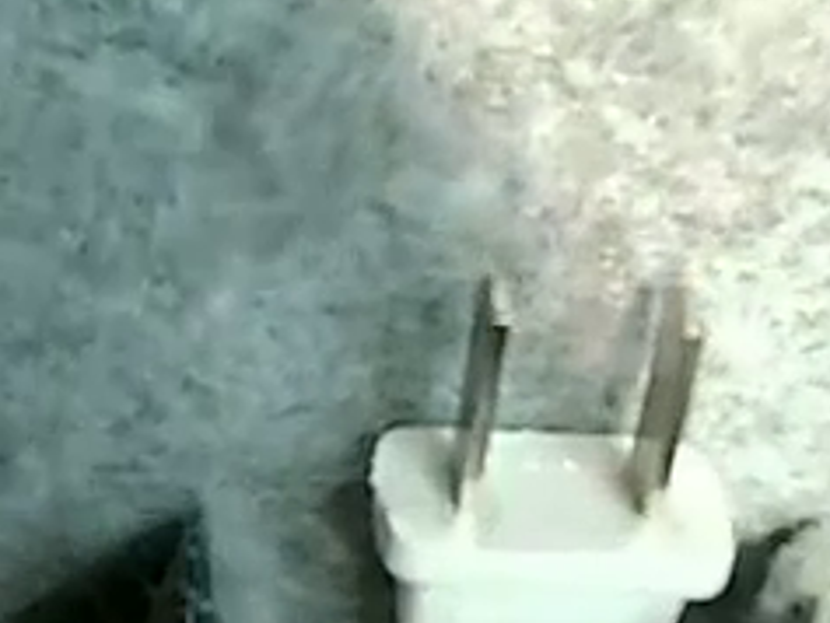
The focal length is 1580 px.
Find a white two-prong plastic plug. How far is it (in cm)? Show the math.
Position in the image: (551, 561)
Endpoints: (395, 599), (738, 546)
Size in pixels = sqrt((738 - 395)**2 + (599 - 546)**2) = 347 px
Actual size ~ 2.3 cm
Depth = focal length * actual size / size in pixels = 1580 * 2.3 / 347 = 10.5 cm
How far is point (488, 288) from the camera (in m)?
0.105
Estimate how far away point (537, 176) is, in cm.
10.1
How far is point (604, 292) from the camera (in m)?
0.104
